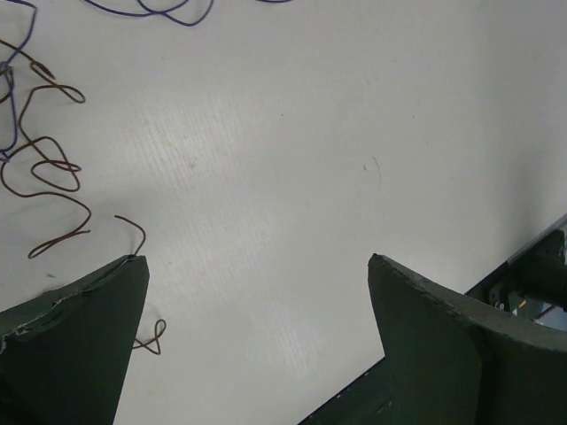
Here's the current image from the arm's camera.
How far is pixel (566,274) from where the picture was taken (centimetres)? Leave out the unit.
54.9
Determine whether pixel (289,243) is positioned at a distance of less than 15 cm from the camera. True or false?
false
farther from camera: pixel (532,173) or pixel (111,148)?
pixel (532,173)
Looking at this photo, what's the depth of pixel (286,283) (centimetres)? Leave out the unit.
37.4
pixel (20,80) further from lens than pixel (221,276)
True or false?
false
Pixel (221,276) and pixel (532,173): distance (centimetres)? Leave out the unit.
48.0
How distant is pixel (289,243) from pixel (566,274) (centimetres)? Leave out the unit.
43.1
